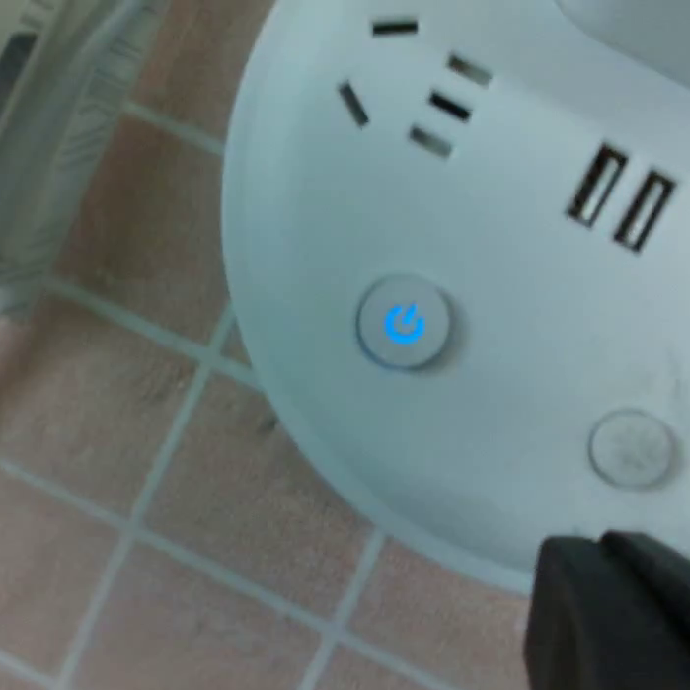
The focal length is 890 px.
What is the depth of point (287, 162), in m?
0.16
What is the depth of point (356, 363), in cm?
16.0
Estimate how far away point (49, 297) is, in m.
0.20
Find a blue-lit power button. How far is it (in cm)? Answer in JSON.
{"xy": [404, 324], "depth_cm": 15.8}
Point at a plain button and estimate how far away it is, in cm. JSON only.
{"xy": [632, 449], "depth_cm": 15.5}
